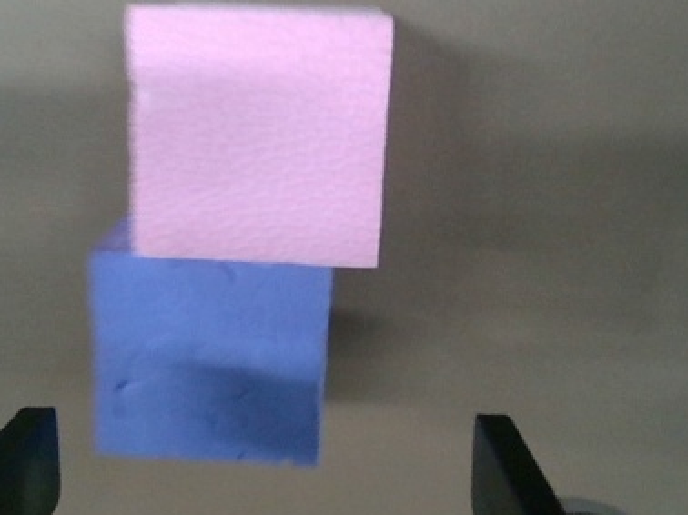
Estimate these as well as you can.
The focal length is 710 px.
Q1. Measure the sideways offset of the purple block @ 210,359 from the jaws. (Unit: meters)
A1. Left: 0.016 m.

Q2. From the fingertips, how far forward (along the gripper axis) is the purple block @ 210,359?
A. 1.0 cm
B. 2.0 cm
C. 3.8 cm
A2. B. 2.0 cm

